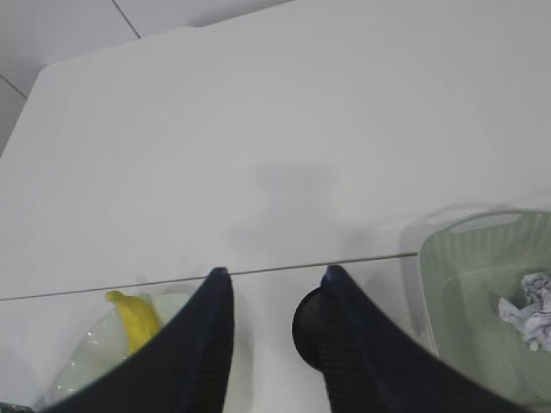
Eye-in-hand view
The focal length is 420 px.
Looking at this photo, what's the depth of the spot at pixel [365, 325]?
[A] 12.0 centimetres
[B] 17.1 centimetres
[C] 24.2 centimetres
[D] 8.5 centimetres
D
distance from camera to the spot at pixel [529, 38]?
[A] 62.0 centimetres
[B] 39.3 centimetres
A
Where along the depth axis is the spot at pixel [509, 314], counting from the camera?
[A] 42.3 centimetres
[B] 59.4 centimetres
A
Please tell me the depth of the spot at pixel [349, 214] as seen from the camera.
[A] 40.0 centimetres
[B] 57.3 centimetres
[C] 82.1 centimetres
B
